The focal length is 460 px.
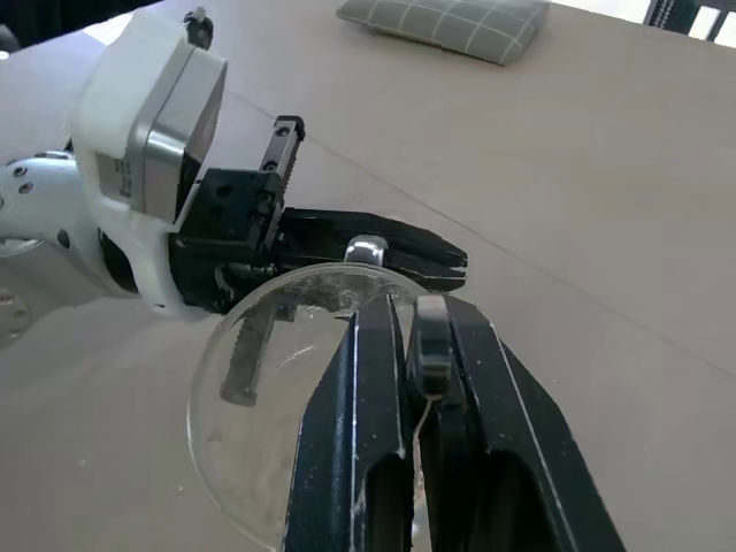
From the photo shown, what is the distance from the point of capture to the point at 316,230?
0.186 metres

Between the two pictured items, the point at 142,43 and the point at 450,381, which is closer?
the point at 450,381

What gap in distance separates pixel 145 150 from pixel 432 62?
418mm

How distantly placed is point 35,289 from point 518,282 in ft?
0.859

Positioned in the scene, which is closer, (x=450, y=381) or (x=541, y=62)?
(x=450, y=381)

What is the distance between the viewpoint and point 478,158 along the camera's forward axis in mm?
366

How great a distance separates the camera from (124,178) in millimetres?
132

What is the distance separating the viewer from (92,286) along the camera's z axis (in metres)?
0.211

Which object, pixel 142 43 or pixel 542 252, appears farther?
pixel 542 252

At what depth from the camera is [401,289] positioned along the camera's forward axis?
0.147 m

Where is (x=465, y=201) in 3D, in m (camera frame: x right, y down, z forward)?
(0.074, -0.055, 0.335)

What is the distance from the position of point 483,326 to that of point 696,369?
227mm

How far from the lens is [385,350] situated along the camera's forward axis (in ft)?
0.240

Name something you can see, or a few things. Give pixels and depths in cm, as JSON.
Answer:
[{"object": "spoon", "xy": [366, 250], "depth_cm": 17.0}]

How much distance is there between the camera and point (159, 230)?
0.162 metres

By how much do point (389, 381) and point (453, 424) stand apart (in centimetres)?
1.1

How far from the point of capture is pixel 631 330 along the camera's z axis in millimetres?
256

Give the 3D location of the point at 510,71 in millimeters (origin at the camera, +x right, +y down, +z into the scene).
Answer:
(145, -204, 449)
